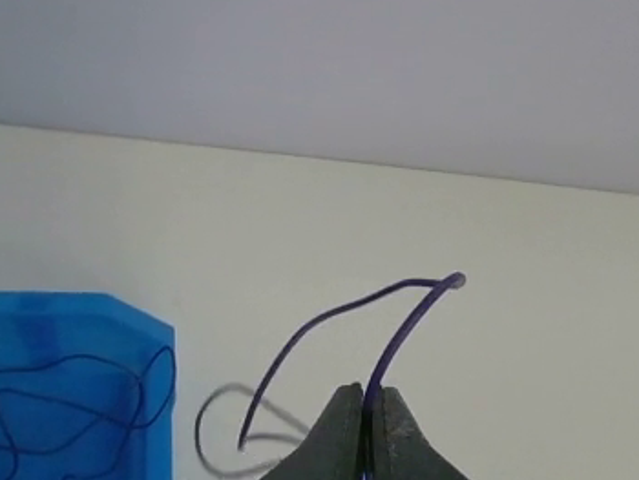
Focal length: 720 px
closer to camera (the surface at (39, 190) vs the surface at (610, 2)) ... The surface at (610, 2)
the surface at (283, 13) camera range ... 40 cm
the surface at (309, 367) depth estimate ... 47 cm
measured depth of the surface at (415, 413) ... 48 cm
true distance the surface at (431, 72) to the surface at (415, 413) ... 22 cm
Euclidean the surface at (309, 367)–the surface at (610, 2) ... 28 cm
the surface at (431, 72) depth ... 45 cm
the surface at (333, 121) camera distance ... 49 cm
